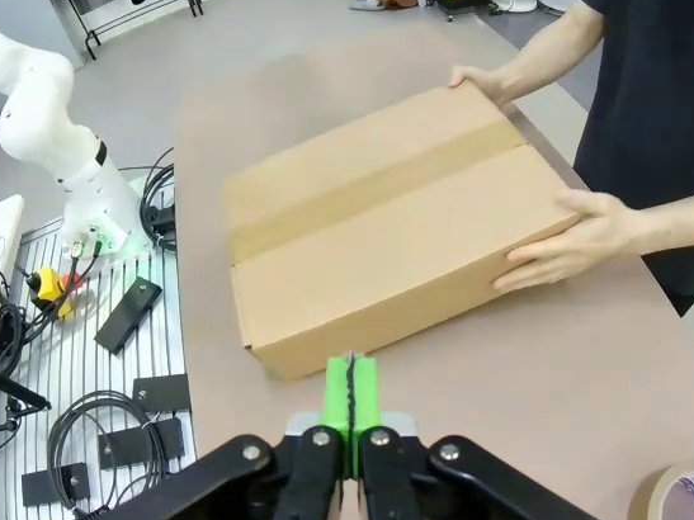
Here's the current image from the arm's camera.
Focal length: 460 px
Pixel x=58, y=37 is at a depth of 9 feet.
From the camera's viewpoint, the farther of pixel x=46, y=293 and pixel x=449, y=9 is pixel x=449, y=9.
In the depth comparison of pixel x=235, y=47 and pixel x=31, y=253, the closer one is pixel x=31, y=253.
The range from the camera to pixel x=541, y=22 is 8 feet.
Along the camera's viewing axis, pixel x=45, y=6 is 9 feet out.
